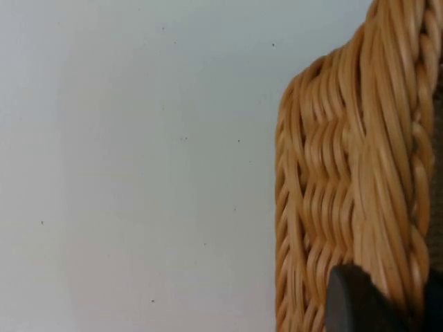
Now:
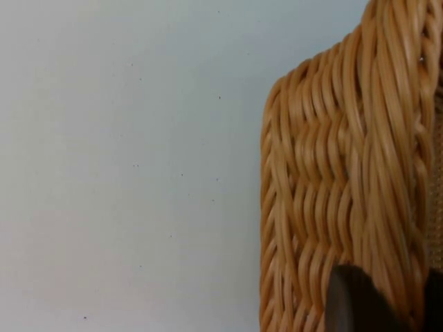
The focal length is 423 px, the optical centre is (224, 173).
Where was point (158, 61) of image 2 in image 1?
[192, 23]
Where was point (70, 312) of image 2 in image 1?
[134, 303]
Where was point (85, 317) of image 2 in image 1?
[151, 307]
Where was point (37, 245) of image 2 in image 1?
[91, 239]
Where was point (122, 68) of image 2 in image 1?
[153, 39]
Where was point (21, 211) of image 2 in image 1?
[69, 207]
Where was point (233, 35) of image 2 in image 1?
out of view
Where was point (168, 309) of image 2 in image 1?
[240, 292]
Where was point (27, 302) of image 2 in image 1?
[89, 297]
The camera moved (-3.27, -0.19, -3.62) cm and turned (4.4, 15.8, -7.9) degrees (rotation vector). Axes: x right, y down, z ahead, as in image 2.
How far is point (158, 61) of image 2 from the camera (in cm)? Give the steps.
In image 1: (192, 23)
Lens distortion: small
Corrected for the turn = (192, 23) rotated by (-4.4, -15.8, 7.9) degrees = (92, 41)
Disparity in x = 92 − 158 = -66 px
Pixels from centre = 92 − 224 = -132 px
Depth = (focal length × move right − pixels from centre × move ahead) / disparity = (423 × (-3.27) − (-132) × (-3.62)) / (-66) = (-1383.21 − 477.84) / (-66) = -1861.05 / (-66) = 28.2 cm
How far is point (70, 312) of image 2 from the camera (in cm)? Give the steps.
In image 1: (134, 303)
Lens distortion: small
Corrected for the turn = (134, 303) rotated by (-4.4, -15.8, 7.9) degrees = (-27, 332)
Disparity in x = -27 − 70 = -97 px
Pixels from centre = -27 − 224 = -251 px
Depth = (focal length × move right − pixels from centre × move ahead) / disparity = (423 × (-3.27) − (-251) × (-3.62)) / (-97) = (-1383.21 − 908.62) / (-97) = -2291.83 / (-97) = 23.6 cm
